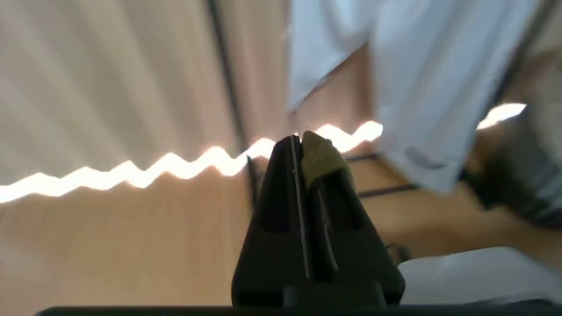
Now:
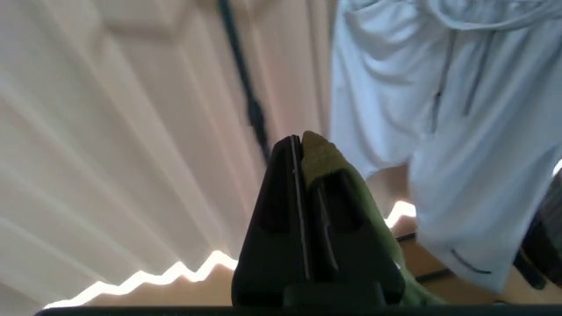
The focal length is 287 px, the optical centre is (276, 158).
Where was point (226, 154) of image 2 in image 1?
[173, 14]
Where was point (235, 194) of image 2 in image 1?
[185, 76]
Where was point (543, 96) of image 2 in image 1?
out of view
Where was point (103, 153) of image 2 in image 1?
out of view
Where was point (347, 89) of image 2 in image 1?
out of view
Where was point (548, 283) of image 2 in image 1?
[497, 207]
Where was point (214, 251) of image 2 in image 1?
[167, 153]
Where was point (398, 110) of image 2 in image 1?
out of view
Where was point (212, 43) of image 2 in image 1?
out of view
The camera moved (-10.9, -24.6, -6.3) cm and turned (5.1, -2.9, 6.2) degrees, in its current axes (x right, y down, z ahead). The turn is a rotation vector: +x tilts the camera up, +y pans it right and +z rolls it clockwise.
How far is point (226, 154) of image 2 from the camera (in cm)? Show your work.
Same point in image 1: (173, 14)
Lens distortion: small
Without the rotation = (173, 14) rotated by (-5.1, 2.9, -6.2) degrees = (180, 57)
Disparity in y = 57 - 154 = -97 px
Pixels from centre = 57 - 158 = -101 px
Depth = (focal length * move down - pixels from centre * move ahead) / disparity = (287 * (-24.6) - (-101) * (-6.3)) / (-97) = (-7060.2 - 636.3) / (-97) = -7696.5 / (-97) = 79.3 cm
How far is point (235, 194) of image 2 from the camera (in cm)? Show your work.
Same point in image 1: (185, 76)
Lens distortion: small
Without the rotation = (185, 76) rotated by (-5.1, 2.9, -6.2) degrees = (196, 113)
Disparity in y = 113 - 194 = -81 px
Pixels from centre = 113 - 158 = -45 px
Depth = (focal length * move down - pixels from centre * move ahead) / disparity = (287 * (-24.6) - (-45) * (-6.3)) / (-81) = (-7060.2 - 283.5) / (-81) = -7343.7 / (-81) = 90.7 cm
